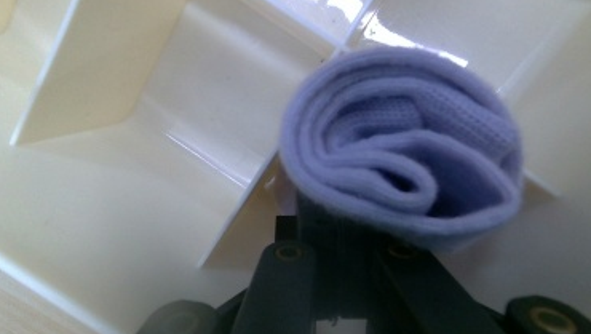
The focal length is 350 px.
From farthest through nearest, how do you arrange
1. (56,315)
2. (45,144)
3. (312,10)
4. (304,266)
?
(56,315), (312,10), (45,144), (304,266)

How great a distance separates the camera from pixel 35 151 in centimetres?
9.1

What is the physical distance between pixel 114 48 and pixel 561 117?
12.4 centimetres

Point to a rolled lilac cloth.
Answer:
(403,160)

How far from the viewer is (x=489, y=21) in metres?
0.113

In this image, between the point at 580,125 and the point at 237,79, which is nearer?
the point at 580,125

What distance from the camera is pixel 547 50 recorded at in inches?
4.39

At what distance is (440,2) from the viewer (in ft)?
0.371

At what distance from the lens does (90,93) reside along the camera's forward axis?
4.03 inches

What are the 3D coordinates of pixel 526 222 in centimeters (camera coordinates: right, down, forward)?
(4.4, 1.1, 6.6)

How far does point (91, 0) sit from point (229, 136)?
0.060 meters

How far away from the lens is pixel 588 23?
0.105 m

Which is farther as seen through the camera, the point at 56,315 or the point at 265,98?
the point at 56,315

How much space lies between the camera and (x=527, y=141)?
0.098 m

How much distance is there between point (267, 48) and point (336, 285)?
83 mm

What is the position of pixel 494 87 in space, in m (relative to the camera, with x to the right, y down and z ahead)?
(0.066, -0.027, 0.116)

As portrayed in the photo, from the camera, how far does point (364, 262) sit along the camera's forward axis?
7.7 centimetres

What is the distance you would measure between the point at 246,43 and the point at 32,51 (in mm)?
83
